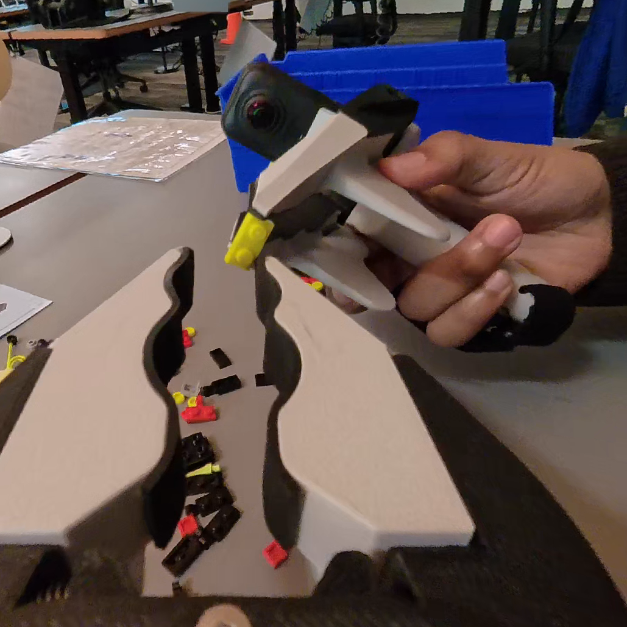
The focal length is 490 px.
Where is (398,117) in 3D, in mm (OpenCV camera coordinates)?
(33, -81, 210)

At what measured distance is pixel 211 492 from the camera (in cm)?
22.7

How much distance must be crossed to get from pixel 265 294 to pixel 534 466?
0.611ft

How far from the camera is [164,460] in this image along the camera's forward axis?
2.79 inches

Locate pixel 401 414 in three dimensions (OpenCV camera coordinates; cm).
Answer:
(1.4, 1.7, 8.5)

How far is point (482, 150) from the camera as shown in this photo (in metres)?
0.225

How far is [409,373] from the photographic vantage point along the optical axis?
0.311 ft

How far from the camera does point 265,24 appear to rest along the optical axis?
4548 mm

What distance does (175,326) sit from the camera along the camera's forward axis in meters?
0.099

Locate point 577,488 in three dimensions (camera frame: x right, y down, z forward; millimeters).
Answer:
(112, 77, 242)

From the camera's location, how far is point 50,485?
0.212ft

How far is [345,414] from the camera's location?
8.4 centimetres

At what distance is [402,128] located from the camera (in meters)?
0.216
